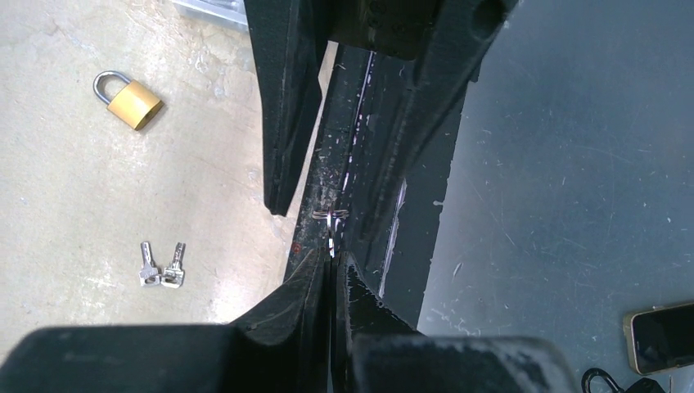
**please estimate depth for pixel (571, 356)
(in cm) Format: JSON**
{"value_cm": 41.3}

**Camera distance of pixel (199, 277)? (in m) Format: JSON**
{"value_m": 0.336}

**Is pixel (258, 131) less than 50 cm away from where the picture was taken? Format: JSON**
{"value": true}

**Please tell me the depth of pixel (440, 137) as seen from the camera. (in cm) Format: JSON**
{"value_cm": 38.7}

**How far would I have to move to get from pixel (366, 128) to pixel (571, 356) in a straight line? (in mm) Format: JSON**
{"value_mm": 362}

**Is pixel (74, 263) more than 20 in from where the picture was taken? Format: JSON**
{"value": false}

